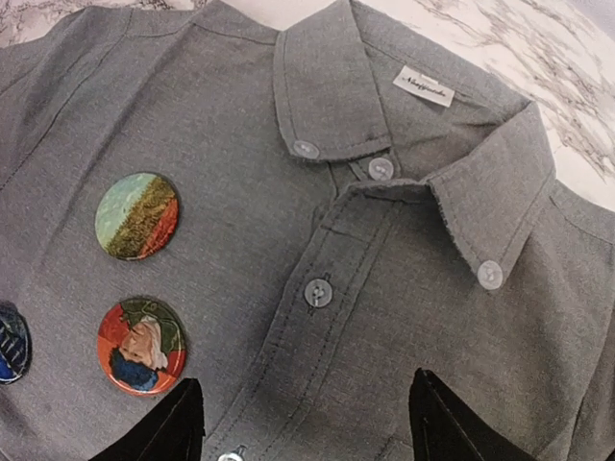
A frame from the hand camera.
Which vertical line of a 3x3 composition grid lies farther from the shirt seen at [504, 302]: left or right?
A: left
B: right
A: left

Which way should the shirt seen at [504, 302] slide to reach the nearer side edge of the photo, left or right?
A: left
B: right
B: right

